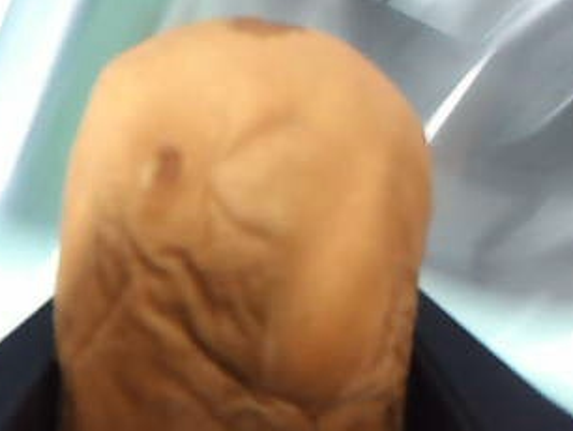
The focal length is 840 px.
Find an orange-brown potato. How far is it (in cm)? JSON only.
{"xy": [251, 190], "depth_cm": 8.3}
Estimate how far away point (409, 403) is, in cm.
9.7
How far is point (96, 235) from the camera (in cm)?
8.8
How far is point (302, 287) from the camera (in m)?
0.082
